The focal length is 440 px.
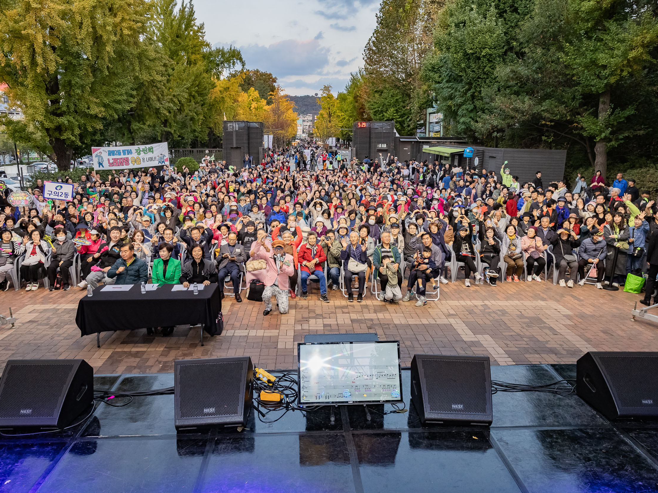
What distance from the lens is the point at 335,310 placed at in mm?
9051

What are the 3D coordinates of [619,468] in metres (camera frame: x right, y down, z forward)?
(2.60, 1.99, 4.03)

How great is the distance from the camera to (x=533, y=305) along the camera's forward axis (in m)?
9.38

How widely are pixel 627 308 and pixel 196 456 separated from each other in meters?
8.93

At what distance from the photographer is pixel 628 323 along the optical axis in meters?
8.41

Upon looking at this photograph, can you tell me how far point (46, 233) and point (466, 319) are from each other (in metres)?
11.1

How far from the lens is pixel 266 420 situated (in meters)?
4.71

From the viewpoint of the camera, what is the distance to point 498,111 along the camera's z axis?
83.9ft

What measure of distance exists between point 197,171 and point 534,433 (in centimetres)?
2806

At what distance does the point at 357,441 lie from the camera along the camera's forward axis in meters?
4.37

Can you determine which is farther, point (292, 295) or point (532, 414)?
point (292, 295)

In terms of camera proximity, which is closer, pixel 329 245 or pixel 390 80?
pixel 329 245

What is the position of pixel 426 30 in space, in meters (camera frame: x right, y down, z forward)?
(9.72, -21.68, 44.77)

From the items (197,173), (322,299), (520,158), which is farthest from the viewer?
(197,173)

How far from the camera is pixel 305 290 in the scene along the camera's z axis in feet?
32.5

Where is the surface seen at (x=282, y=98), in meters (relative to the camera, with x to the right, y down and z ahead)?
(-7.63, -24.41, 72.99)

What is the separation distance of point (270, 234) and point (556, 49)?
1937 centimetres

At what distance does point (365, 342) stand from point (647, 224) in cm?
892

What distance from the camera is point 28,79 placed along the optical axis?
20165 millimetres

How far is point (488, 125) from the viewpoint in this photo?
26.8 meters

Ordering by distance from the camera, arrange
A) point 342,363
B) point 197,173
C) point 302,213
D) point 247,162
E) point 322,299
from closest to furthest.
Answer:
point 342,363 → point 322,299 → point 302,213 → point 197,173 → point 247,162

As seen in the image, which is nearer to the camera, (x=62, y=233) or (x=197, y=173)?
(x=62, y=233)

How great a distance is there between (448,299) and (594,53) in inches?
616
